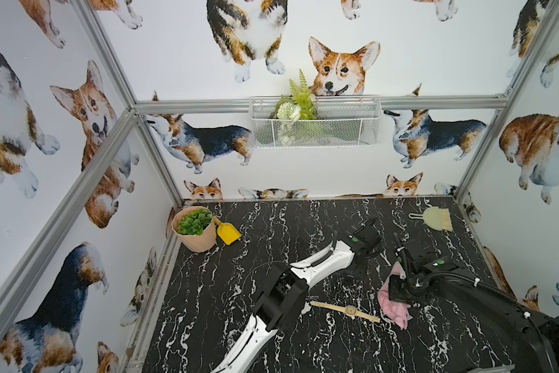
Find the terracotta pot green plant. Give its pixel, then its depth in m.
(196, 226), 0.967 m
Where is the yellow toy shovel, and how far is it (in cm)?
(227, 231), 112.0 cm
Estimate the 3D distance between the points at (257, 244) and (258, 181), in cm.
28.3
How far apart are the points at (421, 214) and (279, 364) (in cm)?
77.4
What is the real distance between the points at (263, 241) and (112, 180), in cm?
50.9
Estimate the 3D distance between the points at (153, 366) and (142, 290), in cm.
27.9
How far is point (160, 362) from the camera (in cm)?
83.6
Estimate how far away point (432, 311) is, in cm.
92.7
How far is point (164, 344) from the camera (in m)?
0.866
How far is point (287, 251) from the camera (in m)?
1.073
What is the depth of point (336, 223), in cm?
116.4
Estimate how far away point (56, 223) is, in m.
0.621
